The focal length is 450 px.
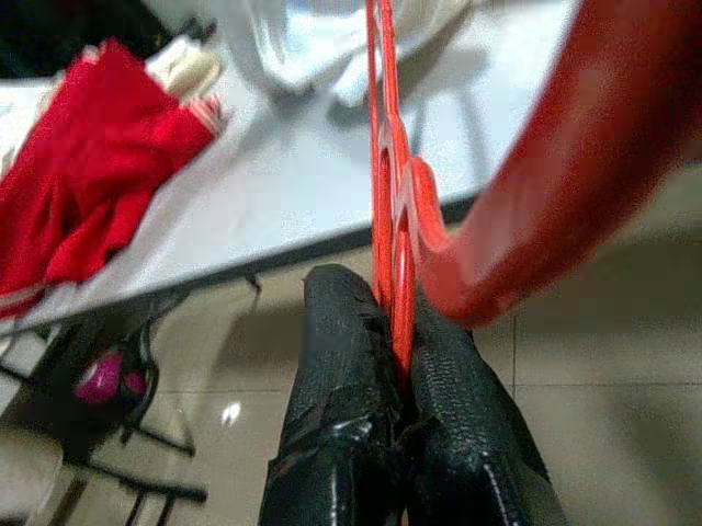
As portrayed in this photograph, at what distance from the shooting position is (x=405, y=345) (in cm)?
6.7

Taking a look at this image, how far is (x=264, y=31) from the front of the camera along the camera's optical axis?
0.784 feet

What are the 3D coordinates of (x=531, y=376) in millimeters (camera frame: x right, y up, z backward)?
(337, -219, -830)

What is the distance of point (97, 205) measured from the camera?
1.304 ft

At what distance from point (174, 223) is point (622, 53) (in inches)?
12.37

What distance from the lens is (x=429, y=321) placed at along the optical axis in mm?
69

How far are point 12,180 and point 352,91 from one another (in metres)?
0.331

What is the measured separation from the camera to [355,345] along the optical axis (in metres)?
0.064

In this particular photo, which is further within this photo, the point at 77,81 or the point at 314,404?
the point at 77,81

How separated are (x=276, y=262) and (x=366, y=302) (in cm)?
15.0

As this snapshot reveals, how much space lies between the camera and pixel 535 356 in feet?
2.771

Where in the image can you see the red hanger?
(570, 141)

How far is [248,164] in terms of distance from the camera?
0.995 feet

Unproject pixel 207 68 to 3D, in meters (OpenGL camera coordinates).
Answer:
(-0.189, 0.250, -0.567)

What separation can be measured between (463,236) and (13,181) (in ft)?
1.467

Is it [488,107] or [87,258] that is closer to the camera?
[488,107]

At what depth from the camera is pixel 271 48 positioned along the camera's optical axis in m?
0.243

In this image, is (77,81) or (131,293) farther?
(77,81)
